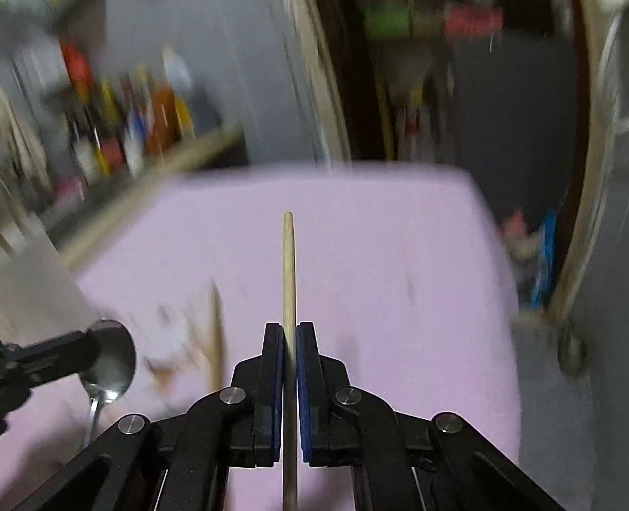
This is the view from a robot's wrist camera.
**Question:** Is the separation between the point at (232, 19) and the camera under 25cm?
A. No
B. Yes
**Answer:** A.

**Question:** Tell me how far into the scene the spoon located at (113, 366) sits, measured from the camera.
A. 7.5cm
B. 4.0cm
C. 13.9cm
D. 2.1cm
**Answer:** C.

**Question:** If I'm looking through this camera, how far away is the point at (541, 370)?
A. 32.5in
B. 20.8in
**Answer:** A.

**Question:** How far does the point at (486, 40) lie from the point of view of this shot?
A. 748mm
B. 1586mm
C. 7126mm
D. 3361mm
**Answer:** A.

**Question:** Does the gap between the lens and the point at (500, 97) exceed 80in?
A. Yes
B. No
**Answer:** B.

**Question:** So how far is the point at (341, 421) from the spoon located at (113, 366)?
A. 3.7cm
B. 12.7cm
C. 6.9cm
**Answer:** B.

